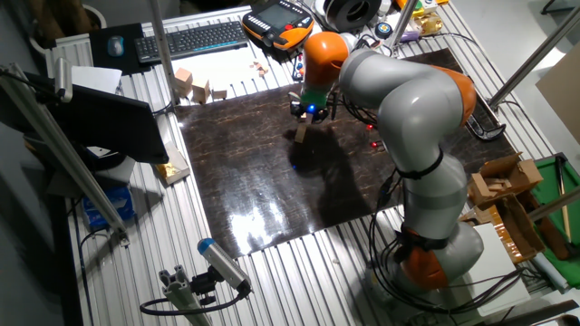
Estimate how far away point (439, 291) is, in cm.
96.6
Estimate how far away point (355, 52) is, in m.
1.002
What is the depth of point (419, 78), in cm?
85.4
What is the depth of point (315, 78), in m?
1.167
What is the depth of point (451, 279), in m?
0.952
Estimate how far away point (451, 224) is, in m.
0.915
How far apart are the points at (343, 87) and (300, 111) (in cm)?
41.8
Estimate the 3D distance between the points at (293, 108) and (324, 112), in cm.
11.0
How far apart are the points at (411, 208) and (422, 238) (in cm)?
7.1
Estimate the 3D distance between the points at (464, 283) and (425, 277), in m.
0.108
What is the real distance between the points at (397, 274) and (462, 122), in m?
0.401
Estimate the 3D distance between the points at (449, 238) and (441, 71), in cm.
36.9
